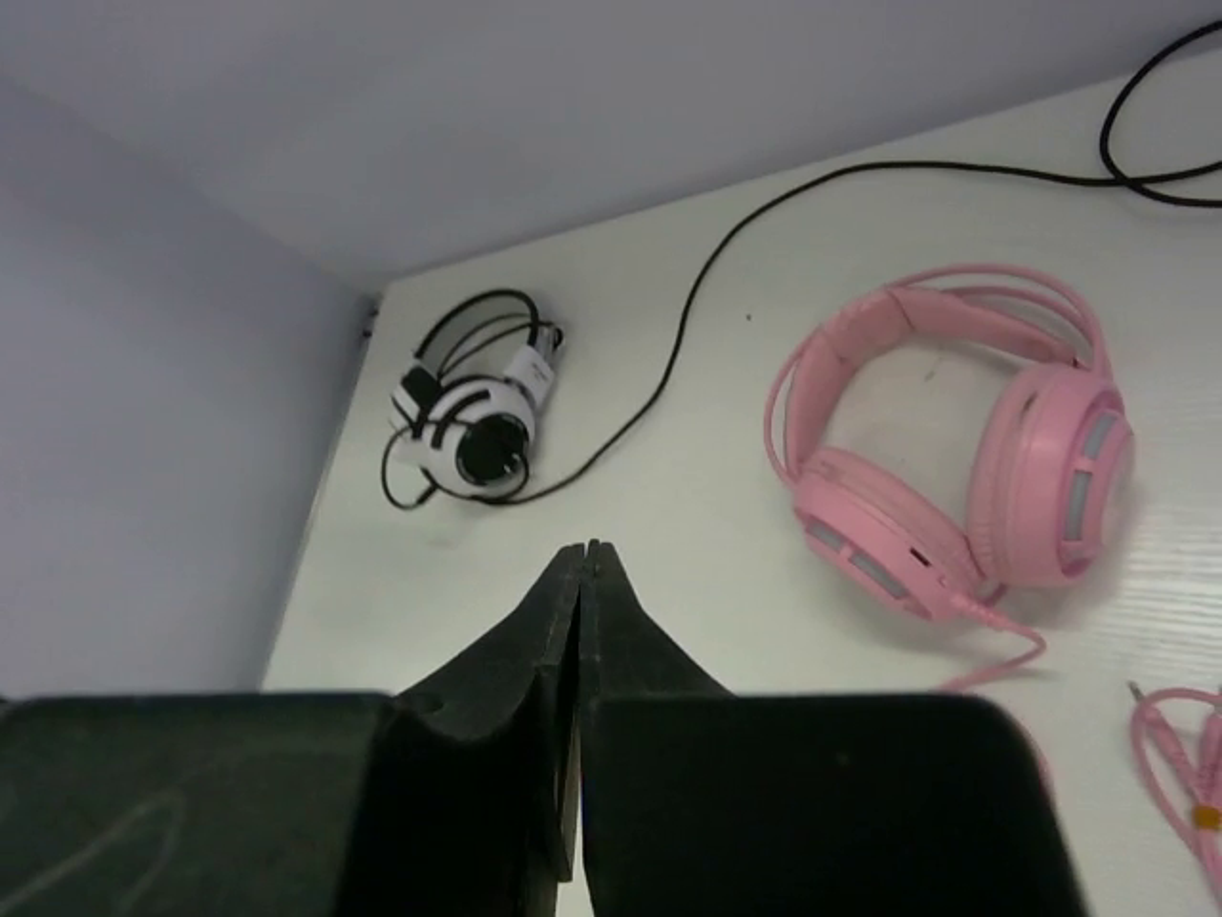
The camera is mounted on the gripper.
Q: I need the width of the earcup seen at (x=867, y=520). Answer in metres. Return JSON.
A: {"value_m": 0.049}
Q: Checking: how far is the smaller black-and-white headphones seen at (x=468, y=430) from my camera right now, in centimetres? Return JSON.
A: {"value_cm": 58.1}
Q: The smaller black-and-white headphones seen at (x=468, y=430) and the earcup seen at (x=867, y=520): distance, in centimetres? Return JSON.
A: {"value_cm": 33.1}
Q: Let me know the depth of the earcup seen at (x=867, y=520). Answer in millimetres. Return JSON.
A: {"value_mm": 347}
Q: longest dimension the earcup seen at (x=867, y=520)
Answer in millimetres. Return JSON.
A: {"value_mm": 93}
